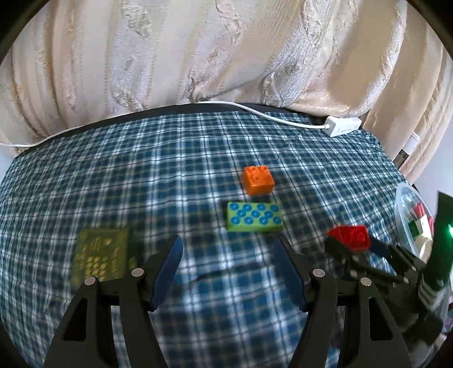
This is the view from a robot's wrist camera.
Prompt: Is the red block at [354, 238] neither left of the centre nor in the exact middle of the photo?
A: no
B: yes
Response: B

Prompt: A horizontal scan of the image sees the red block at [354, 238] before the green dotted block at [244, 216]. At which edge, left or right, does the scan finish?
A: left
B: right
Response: A

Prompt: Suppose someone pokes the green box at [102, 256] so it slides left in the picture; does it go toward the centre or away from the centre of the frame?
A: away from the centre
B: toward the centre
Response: A

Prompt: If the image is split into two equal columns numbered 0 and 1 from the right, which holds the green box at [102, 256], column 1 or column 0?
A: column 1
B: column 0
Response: A

